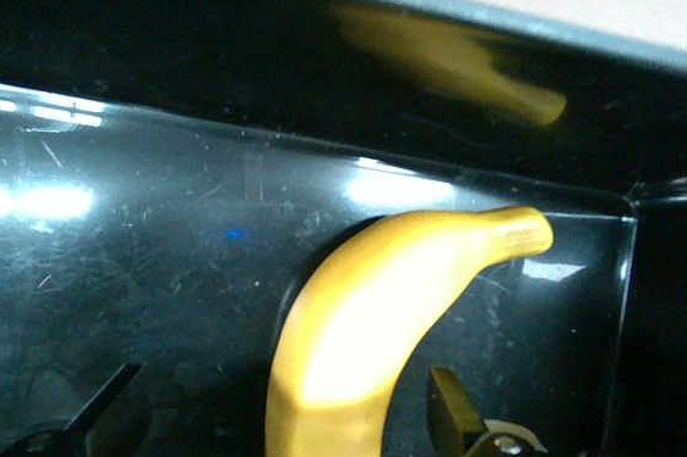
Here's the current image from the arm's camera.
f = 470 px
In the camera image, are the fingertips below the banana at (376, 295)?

Yes

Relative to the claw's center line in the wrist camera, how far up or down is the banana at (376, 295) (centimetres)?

4.0 up

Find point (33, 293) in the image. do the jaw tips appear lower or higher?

Lower

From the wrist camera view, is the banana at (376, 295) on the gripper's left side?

No

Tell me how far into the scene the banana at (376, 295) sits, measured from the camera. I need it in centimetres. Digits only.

14.1

